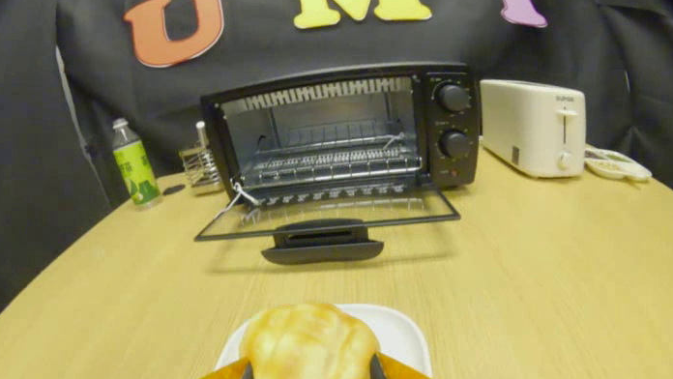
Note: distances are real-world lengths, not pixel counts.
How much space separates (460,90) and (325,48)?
0.50m

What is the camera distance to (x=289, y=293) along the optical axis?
0.824ft

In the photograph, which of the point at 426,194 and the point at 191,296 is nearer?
the point at 191,296

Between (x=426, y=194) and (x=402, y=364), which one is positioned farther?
(x=426, y=194)

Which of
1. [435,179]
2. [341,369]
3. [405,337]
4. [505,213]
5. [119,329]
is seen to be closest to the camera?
[341,369]

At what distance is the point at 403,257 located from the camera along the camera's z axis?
0.28m

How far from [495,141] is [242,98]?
0.44m

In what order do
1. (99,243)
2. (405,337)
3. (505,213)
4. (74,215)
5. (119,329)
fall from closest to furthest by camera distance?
(405,337)
(119,329)
(505,213)
(99,243)
(74,215)

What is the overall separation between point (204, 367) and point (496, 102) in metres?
0.59

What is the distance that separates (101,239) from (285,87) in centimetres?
44.0

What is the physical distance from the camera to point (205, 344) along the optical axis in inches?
7.80

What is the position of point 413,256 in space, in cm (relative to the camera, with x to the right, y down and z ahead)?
(7.2, 6.9, 28.2)

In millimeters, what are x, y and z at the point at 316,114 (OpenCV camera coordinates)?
(-35, -166, 593)

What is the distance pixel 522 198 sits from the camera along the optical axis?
37.8 cm

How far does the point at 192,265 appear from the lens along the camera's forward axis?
0.32 m

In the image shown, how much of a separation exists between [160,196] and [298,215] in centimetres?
34.3

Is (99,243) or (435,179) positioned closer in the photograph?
(435,179)

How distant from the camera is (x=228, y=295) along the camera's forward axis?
0.848 ft

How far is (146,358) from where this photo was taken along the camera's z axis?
183 mm

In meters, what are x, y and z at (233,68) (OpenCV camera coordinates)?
(-0.248, -0.366, 0.724)

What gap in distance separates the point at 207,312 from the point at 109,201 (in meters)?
0.86

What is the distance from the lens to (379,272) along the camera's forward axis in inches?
10.46

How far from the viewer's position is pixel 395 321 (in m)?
0.20
